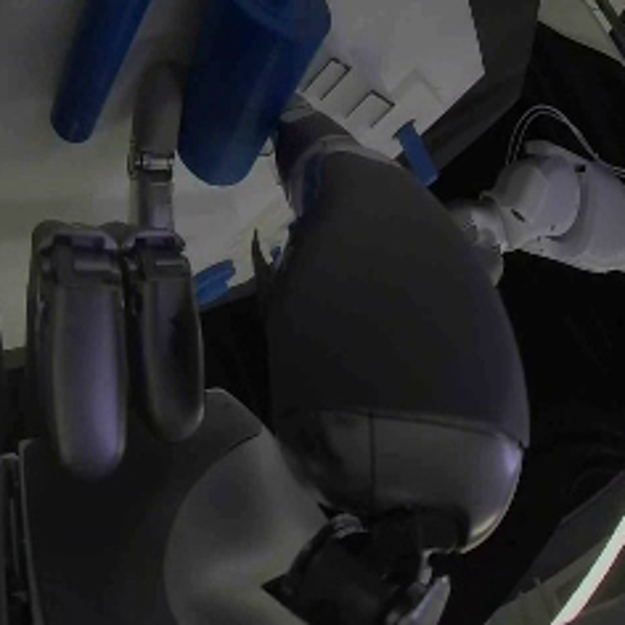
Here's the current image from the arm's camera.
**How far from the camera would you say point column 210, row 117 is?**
approximately 9.1 cm

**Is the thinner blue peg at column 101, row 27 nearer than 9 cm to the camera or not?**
yes

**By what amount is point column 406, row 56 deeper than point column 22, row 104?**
approximately 11.2 cm

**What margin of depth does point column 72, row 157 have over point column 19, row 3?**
approximately 5.1 cm

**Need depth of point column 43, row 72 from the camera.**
approximately 6.4 cm

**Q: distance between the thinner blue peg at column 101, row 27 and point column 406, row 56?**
approximately 17.3 cm

